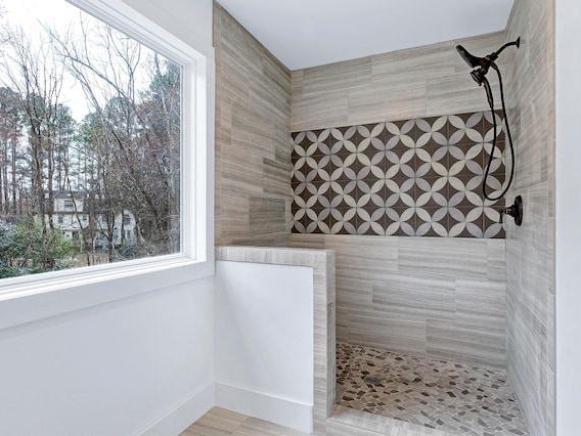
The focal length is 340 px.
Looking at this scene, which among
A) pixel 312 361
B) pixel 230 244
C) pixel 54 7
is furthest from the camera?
pixel 230 244

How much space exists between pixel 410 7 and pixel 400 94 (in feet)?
2.14

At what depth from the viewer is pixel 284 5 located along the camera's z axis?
2067 mm

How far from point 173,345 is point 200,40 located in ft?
5.49

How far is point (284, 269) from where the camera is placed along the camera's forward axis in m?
1.83

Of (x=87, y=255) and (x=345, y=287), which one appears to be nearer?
(x=87, y=255)

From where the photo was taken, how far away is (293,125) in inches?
118

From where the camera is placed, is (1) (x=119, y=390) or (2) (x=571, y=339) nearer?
(2) (x=571, y=339)

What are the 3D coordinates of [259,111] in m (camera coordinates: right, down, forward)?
(-0.23, -0.80, 2.52)

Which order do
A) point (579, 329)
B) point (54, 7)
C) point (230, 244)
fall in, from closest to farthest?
point (579, 329) < point (54, 7) < point (230, 244)

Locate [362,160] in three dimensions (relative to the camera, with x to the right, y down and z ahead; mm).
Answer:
(589, -471, 2749)

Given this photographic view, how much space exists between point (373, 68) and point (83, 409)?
2.80 meters

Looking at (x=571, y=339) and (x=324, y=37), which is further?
(x=324, y=37)

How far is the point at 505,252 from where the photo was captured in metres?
2.32

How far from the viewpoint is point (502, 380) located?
2.18 m

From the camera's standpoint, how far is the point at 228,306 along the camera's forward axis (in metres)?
1.99

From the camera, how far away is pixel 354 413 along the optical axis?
5.86 feet

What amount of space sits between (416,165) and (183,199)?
1727 mm

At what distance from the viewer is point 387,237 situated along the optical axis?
8.77 ft

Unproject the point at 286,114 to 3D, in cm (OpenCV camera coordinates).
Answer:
(-3, -90, 294)

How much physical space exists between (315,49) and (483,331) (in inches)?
95.1

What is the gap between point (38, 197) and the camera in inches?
52.1

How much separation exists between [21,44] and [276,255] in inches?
54.3
